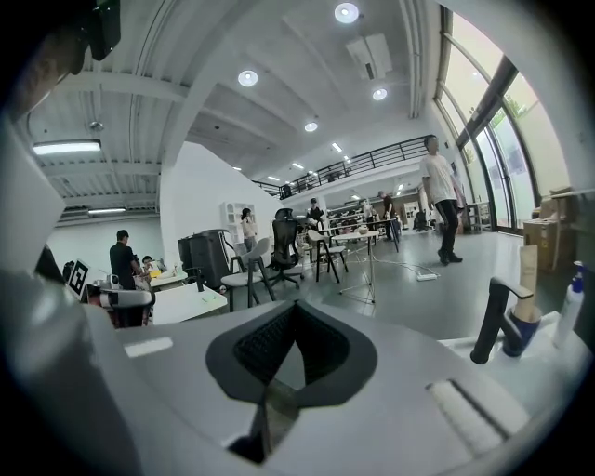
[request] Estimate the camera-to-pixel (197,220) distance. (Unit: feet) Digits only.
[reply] 9.5
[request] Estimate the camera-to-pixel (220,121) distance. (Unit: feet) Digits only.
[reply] 15.5
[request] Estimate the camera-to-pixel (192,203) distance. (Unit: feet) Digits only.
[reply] 9.4
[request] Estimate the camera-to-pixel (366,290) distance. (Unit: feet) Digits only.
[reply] 4.8
